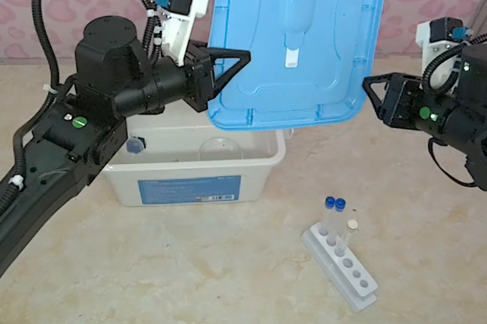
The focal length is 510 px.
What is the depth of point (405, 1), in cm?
114.4
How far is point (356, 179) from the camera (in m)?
1.021
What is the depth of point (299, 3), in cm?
67.4
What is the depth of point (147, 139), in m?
1.074
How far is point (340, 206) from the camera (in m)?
0.806
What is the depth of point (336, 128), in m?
1.105
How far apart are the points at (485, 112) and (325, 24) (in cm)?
22.8
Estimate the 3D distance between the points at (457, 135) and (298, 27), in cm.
23.4
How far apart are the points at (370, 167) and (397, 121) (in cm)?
41.0
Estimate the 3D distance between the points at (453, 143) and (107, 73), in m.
0.405
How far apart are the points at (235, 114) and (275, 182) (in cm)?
36.7
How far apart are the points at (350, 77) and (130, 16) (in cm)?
59.2
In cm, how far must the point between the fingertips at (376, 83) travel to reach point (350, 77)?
4.2
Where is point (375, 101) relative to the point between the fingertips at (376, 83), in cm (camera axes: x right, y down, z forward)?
-1.8, 2.7, -4.6
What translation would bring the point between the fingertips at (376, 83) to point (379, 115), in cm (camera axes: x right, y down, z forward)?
-2.1, 4.5, -6.7
